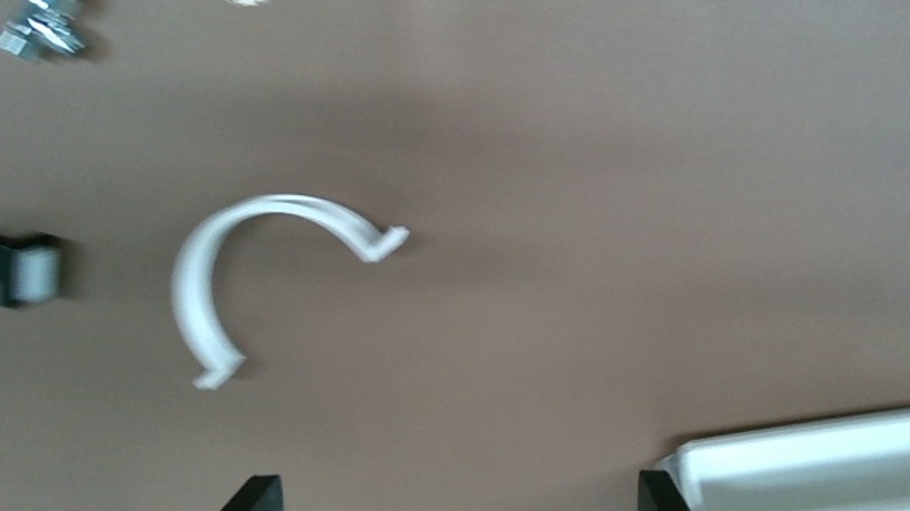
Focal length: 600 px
> From the fingertips, how far forward (along the gripper axis) is the white curved clip @ 194,282 in centimeters? Just the number.
28
> Tell me whether the white curved clip @ 194,282 is left or right of the end effector.
left
> What vertical offset, in the gripper frame, lies between the white curved clip @ 194,282 and the gripper's approach axis in centimeters? Just the number. Use signs: + is down.
-2
